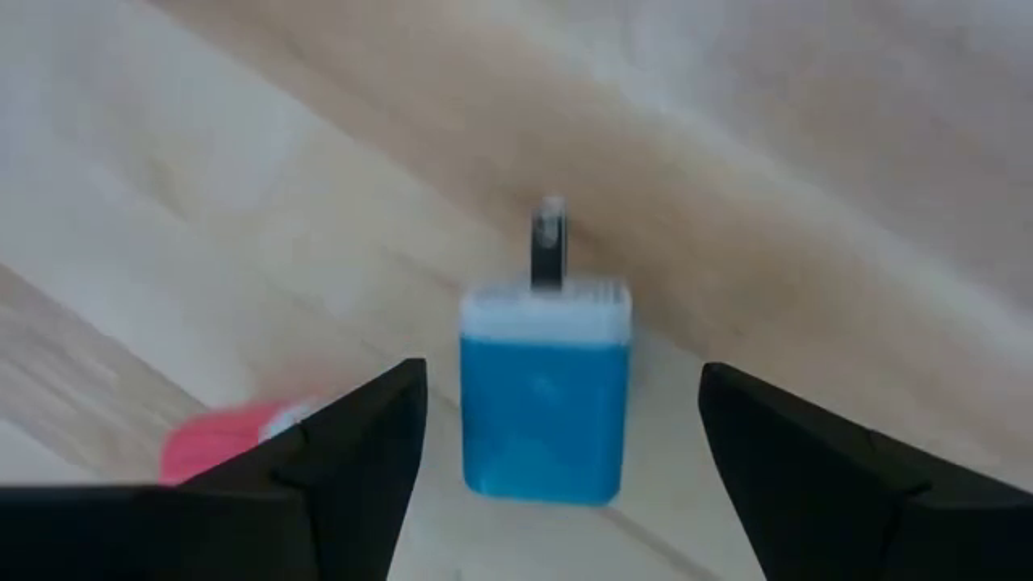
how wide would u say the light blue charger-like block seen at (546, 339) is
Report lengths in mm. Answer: 32 mm
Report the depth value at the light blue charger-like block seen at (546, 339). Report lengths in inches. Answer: 3.8 in
